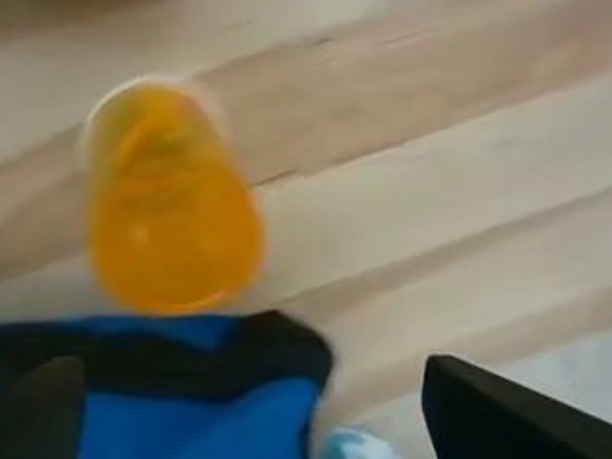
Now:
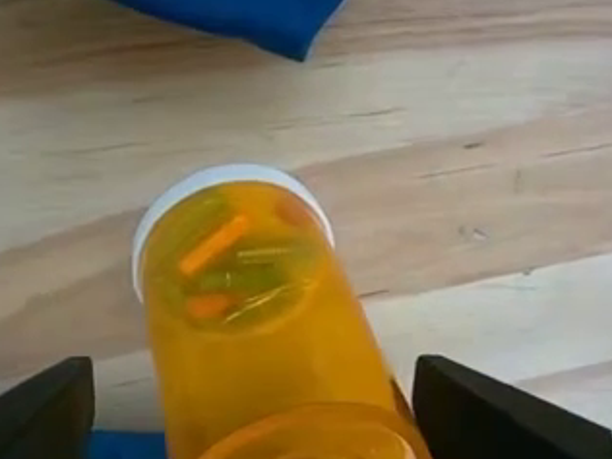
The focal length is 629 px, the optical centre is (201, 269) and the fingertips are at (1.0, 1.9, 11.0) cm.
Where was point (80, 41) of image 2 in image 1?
[22, 0]
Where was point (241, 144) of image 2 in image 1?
[146, 62]
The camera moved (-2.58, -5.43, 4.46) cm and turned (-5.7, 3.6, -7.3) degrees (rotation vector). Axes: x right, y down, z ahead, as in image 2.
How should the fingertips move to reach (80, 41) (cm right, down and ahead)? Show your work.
Same point in image 1: (22, 0)
Lens distortion: small
With the camera's turn undone = (22, 0) rotated by (5.7, -3.6, 7.3) degrees = (11, -109)
Parallax in y = -109 - 41 = -150 px
Pixels from centre = -109 - 269 = -378 px
Depth = (focal length * move down - pixels from centre * move ahead) / parallax = (629 * (-5.43) - (-378) * 4.46) / (-150) = (-3415.47 - (-1685.88)) / (-150) = -1729.59 / (-150) = 11.5 cm
Right of the camera = (x - centre x) * depth / focal length = (80 - 201) * 11.5 / 629 = -2.2 cm
Down from the camera = (y - centre y) * depth / focal length = (41 - 269) * 11.5 / 629 = -4.2 cm
From the fingertips = (right, down, depth) - fingertips = (-2.2, -4.2, 11.5) - (1.0, 1.9, 11.0) = (-3.2, -6.1, 0.5) cm
Between the fingers? no
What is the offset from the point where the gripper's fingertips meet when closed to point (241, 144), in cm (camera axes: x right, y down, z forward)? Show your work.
Same point in image 1: (146, 62)
Lens distortion: small
With the camera's turn undone = (146, 62) rotated by (5.7, -3.6, 7.3) degrees = (135, -20)
Parallax in y = -20 - 144 = -164 px
Pixels from centre = -20 - 269 = -289 px
Depth = (focal length * move down - pixels from centre * move ahead) / parallax = (629 * (-5.43) - (-289) * 4.46) / (-164) = (-3415.47 - (-1288.94)) / (-164) = -2126.53 / (-164) = 13.0 cm
Right of the camera = (x - centre x) * depth / focal length = (241 - 201) * 13.0 / 629 = 0.8 cm
Down from the camera = (y - centre y) * depth / focal length = (144 - 269) * 13.0 / 629 = -2.6 cm
From the fingertips = (right, down, depth) - fingertips = (0.8, -2.6, 13.0) - (1.0, 1.9, 11.0) = (-0.2, -4.5, 2.0) cm
Between the fingers? no
